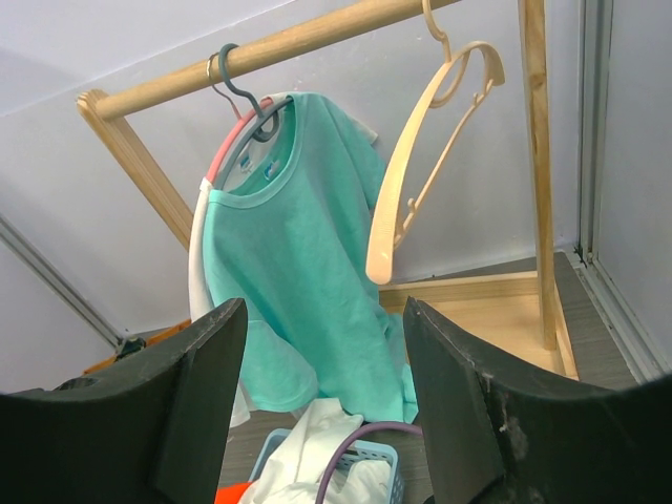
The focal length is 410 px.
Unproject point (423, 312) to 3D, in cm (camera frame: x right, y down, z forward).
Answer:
(2.8, 1.7, 12.3)

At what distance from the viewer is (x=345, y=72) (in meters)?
0.67

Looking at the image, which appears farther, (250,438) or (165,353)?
(250,438)

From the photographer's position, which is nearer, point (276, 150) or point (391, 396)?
point (276, 150)

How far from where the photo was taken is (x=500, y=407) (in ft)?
0.22

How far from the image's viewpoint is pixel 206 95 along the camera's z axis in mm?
718

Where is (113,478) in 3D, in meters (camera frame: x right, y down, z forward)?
(-0.034, 0.035, 0.064)

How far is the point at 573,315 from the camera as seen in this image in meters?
0.70

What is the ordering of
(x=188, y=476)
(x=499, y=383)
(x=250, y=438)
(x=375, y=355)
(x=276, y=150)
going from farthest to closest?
(x=250, y=438)
(x=375, y=355)
(x=276, y=150)
(x=188, y=476)
(x=499, y=383)

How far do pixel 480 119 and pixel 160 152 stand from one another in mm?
594

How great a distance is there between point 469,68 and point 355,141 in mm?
214

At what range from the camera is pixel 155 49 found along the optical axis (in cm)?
67.7

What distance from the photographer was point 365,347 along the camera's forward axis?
2.001 feet

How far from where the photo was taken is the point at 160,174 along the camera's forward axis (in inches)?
24.17

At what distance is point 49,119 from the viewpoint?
766mm

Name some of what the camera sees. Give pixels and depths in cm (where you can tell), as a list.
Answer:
- empty wooden hanger (395, 181)
- teal t-shirt (306, 282): 55.2 cm
- grey-blue hanger (256, 114)

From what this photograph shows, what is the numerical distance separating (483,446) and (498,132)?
73.8cm

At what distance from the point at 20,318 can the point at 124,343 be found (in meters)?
0.27
